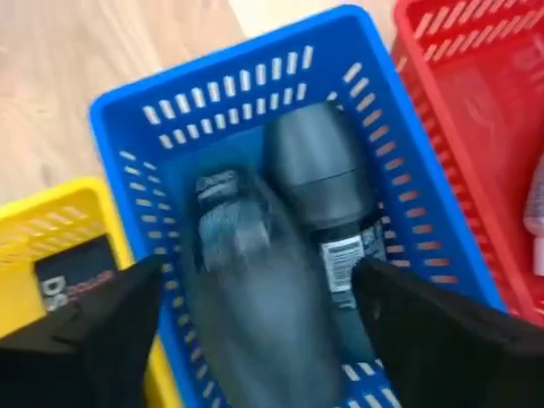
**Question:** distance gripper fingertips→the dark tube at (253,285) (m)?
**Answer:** Something like 0.033m.

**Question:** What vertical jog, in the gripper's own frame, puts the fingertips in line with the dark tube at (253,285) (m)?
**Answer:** It's 0.021m down.

